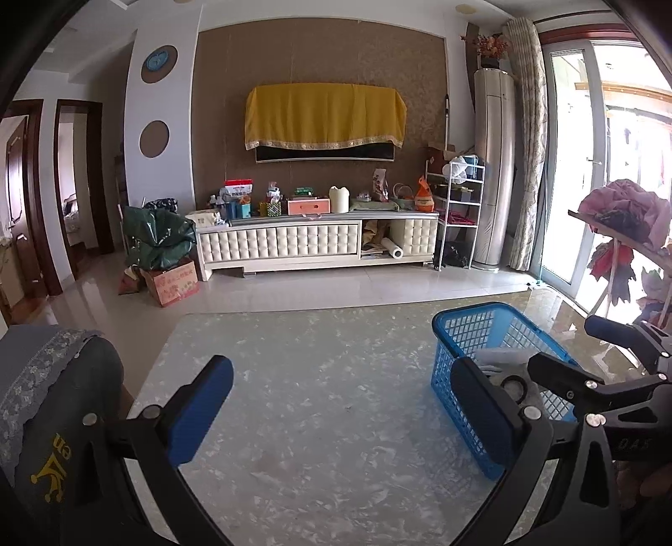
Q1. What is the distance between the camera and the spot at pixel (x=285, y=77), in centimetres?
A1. Approximately 146.3 centimetres

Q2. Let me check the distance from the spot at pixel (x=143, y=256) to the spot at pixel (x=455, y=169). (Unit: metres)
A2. Approximately 2.245 metres

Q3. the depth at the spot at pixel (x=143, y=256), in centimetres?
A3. Approximately 135.3 centimetres

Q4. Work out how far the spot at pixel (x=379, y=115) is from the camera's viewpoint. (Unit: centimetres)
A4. Approximately 164.8 centimetres

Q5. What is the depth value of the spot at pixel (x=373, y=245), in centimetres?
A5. Approximately 198.5 centimetres

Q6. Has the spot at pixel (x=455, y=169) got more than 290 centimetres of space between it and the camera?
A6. No

